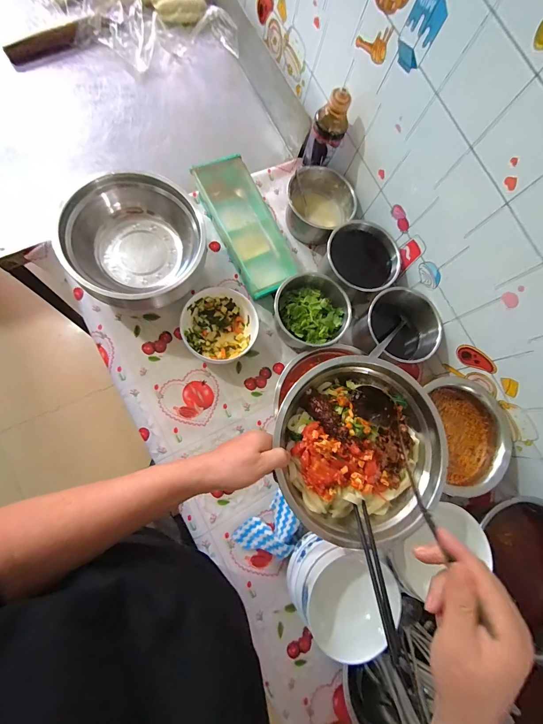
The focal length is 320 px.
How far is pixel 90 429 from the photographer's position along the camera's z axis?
4.230ft

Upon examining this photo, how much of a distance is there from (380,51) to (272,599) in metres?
0.966

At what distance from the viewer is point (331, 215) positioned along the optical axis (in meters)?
0.762

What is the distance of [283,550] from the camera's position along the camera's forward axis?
56.1cm

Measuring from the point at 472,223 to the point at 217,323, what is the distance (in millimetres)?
480

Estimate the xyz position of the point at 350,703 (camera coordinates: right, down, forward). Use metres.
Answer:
(0.127, 0.551, 0.519)

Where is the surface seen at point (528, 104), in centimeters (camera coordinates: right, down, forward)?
(31.9, -32.0, 40.0)

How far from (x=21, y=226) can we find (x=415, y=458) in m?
0.857

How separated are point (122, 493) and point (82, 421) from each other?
1.127 m

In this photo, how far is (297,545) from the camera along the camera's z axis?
575mm

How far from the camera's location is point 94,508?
320 millimetres

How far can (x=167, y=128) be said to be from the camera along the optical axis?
761 mm

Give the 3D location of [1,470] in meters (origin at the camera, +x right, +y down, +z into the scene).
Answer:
(-0.982, 0.397, 1.173)

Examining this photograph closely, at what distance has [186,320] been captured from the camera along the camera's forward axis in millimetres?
643

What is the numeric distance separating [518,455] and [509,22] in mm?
670

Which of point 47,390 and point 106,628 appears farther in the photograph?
point 47,390

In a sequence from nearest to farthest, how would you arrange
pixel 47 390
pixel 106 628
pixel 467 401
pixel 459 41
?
pixel 106 628, pixel 459 41, pixel 467 401, pixel 47 390

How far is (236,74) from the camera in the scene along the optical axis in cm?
84.7

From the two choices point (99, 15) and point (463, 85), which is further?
point (99, 15)

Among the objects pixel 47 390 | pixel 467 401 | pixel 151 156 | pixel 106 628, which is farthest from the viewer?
pixel 47 390

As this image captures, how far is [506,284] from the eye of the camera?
1.695 feet

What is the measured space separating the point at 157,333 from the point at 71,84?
64.3 centimetres

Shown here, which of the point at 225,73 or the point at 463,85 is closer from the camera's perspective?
the point at 463,85
